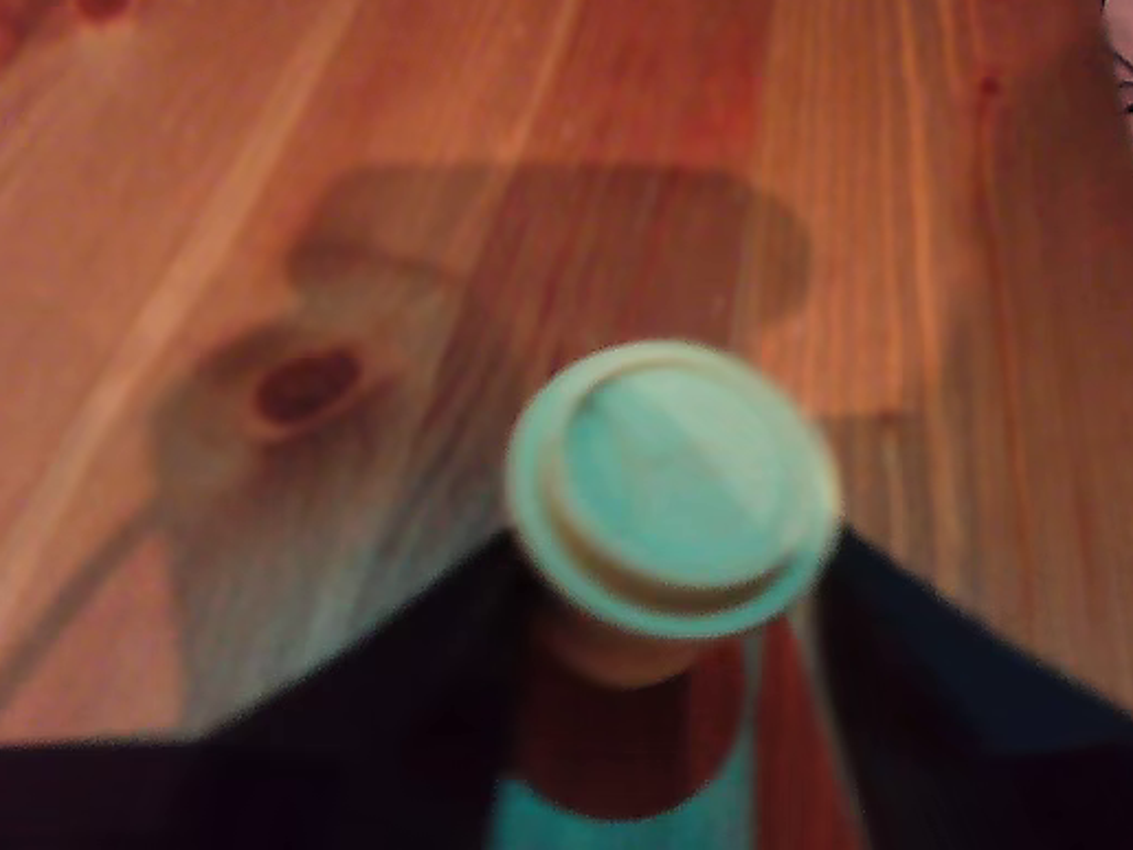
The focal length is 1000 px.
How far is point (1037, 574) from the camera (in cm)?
15.8
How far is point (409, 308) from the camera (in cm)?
16.6
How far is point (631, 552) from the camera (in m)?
0.098
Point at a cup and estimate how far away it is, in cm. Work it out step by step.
Position in the image: (672, 488)
Endpoints: (638, 344), (708, 643)
Size in the image = √((708 − 638)² + (643 − 344)²) = 307 px
Physical size ≈ 3.3 cm
Distance = focal length × physical size ÷ size in the image = 1000 × 3.3 ÷ 307 = 10.7 cm
